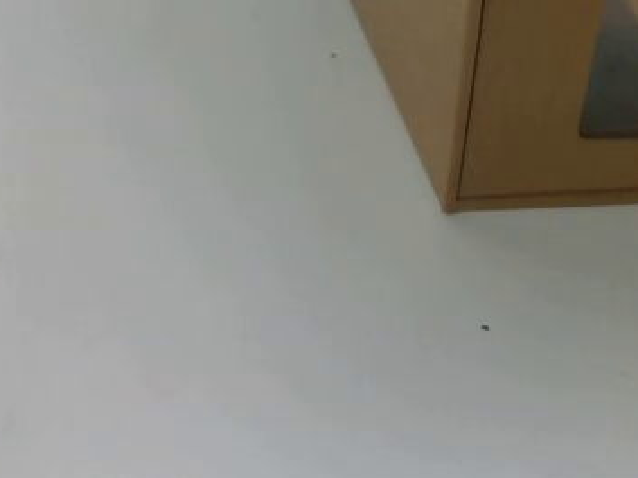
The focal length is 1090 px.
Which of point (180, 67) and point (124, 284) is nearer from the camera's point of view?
point (124, 284)

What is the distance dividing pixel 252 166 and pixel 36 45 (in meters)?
0.15

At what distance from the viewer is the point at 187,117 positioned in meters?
0.48

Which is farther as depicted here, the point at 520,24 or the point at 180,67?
the point at 180,67

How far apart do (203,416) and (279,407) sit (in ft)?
0.07

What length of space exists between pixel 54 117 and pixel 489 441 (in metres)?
0.25

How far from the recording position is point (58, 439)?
1.068 ft

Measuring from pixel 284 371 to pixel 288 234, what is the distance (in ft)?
0.25

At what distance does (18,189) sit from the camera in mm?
433

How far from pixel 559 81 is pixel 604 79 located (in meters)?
0.04

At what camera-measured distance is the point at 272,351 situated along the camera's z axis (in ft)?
1.16

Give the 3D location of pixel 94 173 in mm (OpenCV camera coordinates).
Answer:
(-89, -26, 444)

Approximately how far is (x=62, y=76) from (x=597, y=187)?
0.809 ft

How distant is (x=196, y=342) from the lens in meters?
0.36

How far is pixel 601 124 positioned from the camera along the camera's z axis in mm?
434

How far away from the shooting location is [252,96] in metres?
0.50

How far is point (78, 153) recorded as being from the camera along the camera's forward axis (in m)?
0.46

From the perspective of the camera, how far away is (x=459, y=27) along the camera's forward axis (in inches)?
15.49

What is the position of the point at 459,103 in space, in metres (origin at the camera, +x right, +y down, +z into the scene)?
(0.052, -0.051, 0.405)

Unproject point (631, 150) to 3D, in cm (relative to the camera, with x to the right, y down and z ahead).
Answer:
(12.4, -3.5, 42.5)
